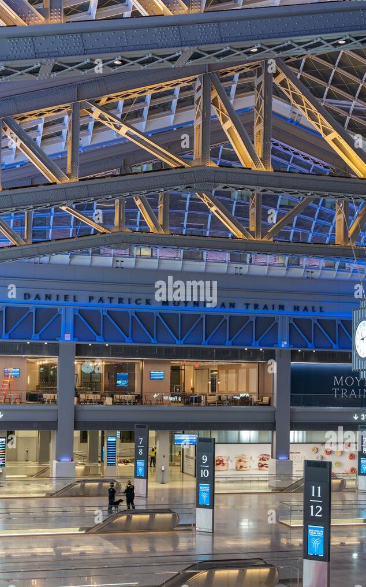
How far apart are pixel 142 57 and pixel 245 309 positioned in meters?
37.7

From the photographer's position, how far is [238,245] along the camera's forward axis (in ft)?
85.8

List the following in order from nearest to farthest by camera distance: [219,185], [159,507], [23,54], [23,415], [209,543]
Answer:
[23,54]
[219,185]
[209,543]
[159,507]
[23,415]

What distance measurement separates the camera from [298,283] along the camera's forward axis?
49.4 metres

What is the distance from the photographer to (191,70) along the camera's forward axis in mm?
21817

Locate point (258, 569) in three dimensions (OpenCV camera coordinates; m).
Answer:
(2.04, 7.48, 21.17)

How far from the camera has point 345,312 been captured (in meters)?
50.1

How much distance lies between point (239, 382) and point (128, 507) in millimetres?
19272

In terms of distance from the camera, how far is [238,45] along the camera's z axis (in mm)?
11406

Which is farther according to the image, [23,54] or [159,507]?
[159,507]

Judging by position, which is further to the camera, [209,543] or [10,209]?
[209,543]

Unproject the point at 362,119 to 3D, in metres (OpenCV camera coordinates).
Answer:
(7.79, -7.53, 34.51)

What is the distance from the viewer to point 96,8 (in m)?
21.6

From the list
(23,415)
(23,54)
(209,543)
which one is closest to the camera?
(23,54)

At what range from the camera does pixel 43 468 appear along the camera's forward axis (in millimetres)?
50667

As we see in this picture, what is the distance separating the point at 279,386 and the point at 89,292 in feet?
43.3

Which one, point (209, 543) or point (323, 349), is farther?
point (323, 349)

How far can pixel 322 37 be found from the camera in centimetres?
1162

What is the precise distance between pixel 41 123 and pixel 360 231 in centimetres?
1208

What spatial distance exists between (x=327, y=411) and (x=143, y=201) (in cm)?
2813

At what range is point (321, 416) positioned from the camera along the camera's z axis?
49583 mm

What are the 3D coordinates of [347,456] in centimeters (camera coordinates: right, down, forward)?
(1092, 1076, 5189)

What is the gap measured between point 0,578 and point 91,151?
60.8 ft
